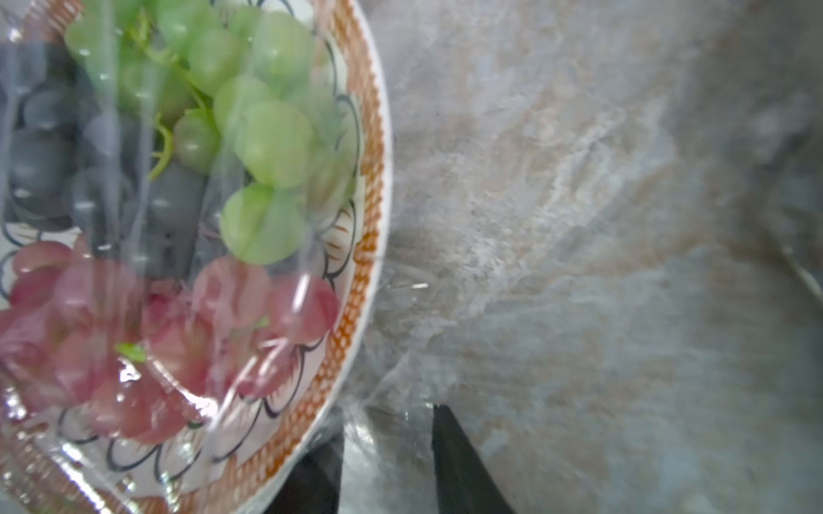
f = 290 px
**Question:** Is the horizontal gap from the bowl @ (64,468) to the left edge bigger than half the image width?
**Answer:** No

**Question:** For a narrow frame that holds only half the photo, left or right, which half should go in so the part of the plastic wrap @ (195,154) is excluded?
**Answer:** Right

